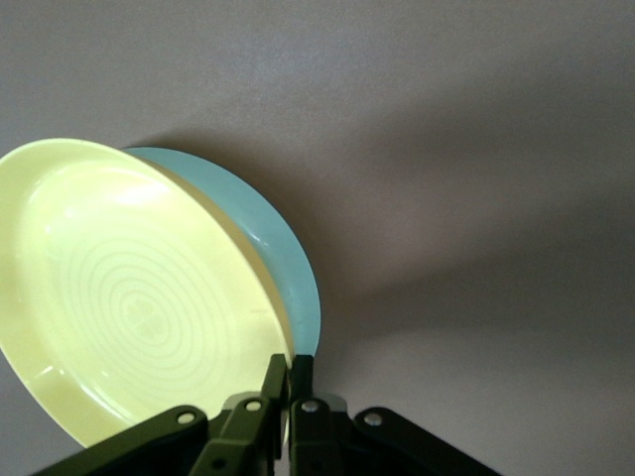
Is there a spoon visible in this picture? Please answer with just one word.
No

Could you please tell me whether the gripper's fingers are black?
Yes, they are black.

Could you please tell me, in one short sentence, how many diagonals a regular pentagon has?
A regular pentagon has five diagonals.

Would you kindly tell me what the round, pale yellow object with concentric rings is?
A plate.

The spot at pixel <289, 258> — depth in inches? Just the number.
7.6

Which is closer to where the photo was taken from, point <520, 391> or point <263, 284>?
point <263, 284>

